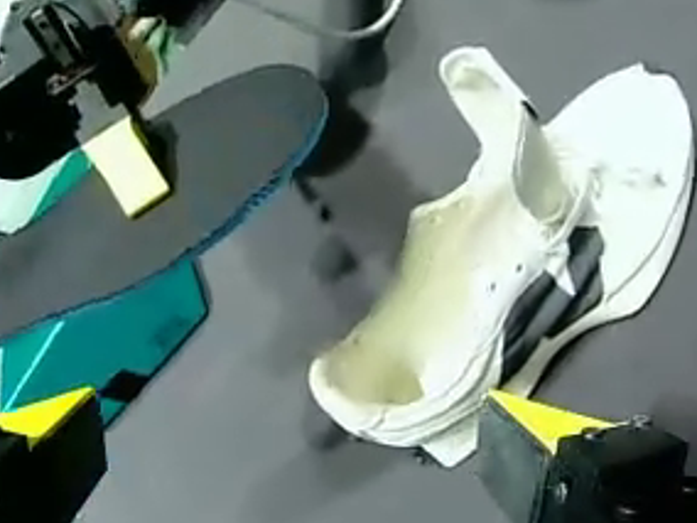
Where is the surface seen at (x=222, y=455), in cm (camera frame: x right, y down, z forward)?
(-11.8, 18.7, 46.3)

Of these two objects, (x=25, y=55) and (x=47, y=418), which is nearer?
(x=47, y=418)

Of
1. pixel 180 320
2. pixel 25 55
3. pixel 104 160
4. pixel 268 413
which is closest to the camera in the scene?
pixel 104 160

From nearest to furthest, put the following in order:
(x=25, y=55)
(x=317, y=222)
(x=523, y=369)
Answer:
(x=25, y=55) → (x=523, y=369) → (x=317, y=222)

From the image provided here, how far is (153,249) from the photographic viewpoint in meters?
0.189

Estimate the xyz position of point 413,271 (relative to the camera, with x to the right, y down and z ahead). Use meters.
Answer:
(0.037, 0.006, 0.294)

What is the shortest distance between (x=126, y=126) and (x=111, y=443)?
536 millimetres

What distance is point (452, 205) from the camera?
0.268 metres

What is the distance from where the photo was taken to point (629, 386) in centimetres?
26.9

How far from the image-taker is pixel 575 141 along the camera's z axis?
0.277 metres

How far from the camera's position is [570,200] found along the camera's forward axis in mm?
236

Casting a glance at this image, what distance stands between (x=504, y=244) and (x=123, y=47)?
0.236 m

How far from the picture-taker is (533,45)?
397 millimetres

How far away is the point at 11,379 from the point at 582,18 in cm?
77.3

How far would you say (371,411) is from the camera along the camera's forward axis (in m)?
0.262

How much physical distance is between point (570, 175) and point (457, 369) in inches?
4.62

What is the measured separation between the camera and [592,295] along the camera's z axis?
0.863 feet

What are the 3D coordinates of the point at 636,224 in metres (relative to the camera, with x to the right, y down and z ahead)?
(0.158, -0.017, 0.253)

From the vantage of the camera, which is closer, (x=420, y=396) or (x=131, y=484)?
(x=420, y=396)

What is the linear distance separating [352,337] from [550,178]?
0.143 m

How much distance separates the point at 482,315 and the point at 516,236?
49 mm

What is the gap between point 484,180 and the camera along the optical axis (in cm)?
26.8

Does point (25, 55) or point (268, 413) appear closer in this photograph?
point (25, 55)
